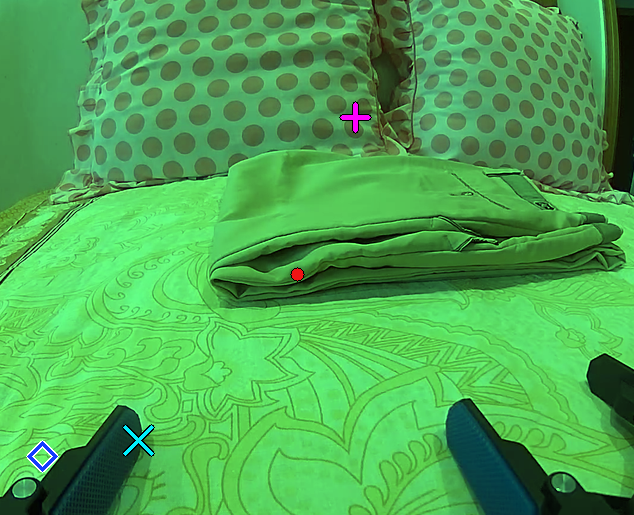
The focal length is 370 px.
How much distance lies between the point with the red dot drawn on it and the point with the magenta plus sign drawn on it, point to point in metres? 0.371 metres
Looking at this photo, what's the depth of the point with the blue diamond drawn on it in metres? 0.086 metres
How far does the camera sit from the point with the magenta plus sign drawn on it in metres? 0.484 metres
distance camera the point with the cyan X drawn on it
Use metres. 0.098 metres
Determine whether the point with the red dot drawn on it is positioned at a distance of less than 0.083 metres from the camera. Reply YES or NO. NO
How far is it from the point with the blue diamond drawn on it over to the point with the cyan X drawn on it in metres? 0.040 metres
